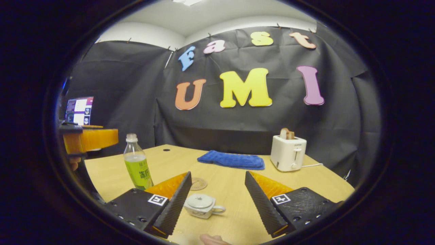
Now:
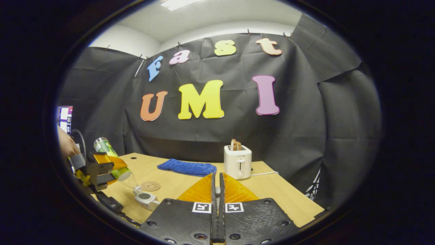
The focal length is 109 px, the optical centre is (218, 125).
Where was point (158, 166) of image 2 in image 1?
[199, 159]
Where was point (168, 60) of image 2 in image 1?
[201, 50]
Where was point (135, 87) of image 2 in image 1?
[167, 77]
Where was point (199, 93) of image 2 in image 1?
[243, 80]
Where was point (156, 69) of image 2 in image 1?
[189, 59]
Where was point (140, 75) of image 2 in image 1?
[172, 66]
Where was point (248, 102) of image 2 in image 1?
[296, 91]
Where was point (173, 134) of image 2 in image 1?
[214, 124]
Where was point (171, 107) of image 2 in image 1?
[211, 95]
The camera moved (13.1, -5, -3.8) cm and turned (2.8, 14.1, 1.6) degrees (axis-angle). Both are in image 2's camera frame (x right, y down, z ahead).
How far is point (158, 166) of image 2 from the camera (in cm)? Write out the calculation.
In image 1: (199, 159)
Lens distortion: too large to triangulate
Depth by eye ≈ 55.3 cm
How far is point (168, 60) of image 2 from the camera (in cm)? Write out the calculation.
In image 1: (201, 50)
Lens distortion: too large to triangulate
Depth by eye ≈ 92.4 cm
